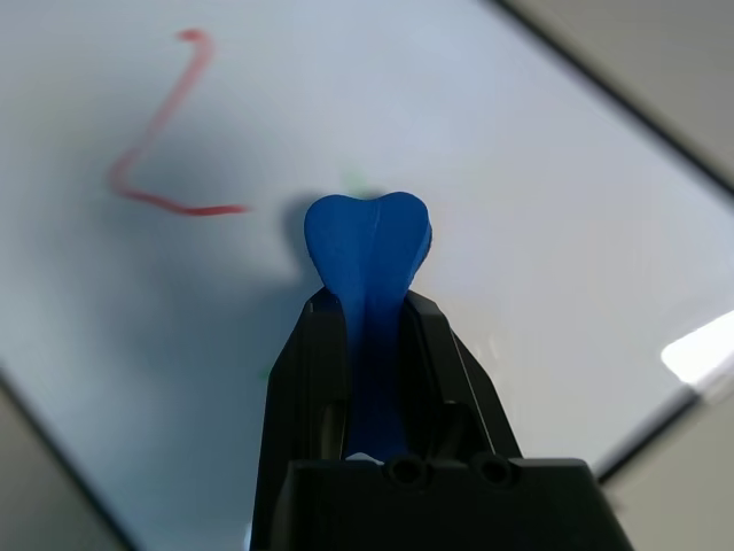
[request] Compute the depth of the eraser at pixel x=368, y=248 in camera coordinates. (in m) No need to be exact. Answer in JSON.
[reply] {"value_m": 0.13}
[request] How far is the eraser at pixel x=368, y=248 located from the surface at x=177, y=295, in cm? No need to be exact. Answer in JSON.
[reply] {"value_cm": 9}
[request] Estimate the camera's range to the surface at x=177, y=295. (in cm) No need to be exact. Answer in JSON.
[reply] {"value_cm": 17}
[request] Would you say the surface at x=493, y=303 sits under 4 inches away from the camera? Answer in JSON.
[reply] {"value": false}
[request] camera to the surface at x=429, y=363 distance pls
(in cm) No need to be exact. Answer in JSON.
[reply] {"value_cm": 10}
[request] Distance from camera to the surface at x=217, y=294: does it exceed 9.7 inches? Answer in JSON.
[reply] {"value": false}
